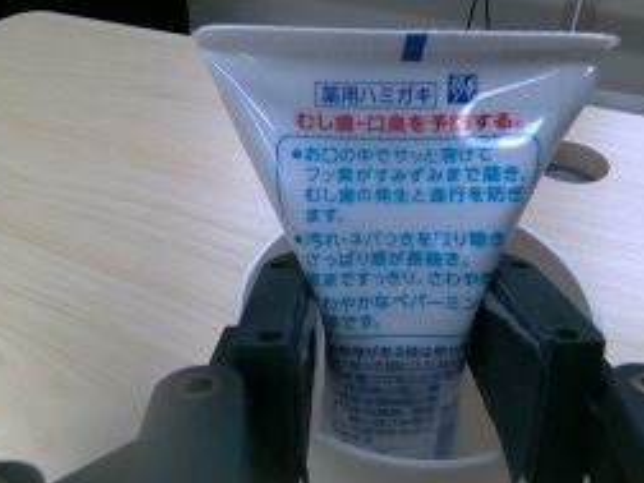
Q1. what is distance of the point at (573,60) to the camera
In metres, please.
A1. 0.076 m

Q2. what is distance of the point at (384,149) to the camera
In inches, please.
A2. 3.1 in

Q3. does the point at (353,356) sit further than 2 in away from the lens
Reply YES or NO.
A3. YES

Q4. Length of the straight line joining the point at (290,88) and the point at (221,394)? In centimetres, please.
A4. 4.2 cm

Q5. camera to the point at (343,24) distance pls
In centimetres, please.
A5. 150.0 cm

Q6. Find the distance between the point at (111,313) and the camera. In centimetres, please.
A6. 25.2 cm

